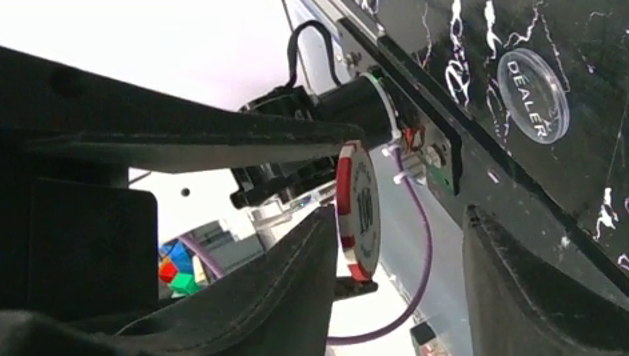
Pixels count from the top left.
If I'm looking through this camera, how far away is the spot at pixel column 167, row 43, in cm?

73.5 centimeters

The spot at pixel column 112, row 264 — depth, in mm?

189 millimeters

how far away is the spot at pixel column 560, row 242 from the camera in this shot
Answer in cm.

33.4 centimeters

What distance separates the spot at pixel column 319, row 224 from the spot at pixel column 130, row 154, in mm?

66 millimeters

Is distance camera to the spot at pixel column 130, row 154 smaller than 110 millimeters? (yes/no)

no

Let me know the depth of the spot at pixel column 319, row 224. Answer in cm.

12.6 centimeters

